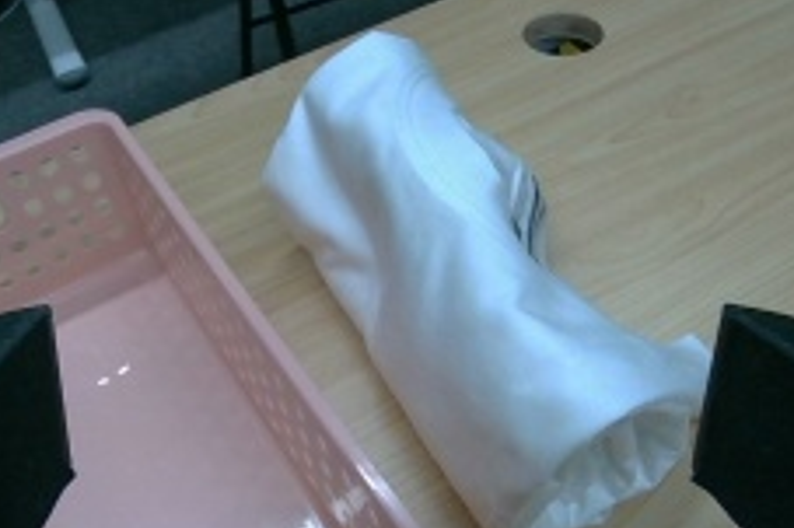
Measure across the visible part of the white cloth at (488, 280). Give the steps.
Real size: about 21.8 cm
Edge pixels: (336, 53), (631, 495)
Apparent size = sqrt((631 - 336)^2 + (495 - 53)^2) = 531 px
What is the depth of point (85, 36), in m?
1.767
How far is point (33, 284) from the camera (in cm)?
38.6
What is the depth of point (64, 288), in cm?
39.4
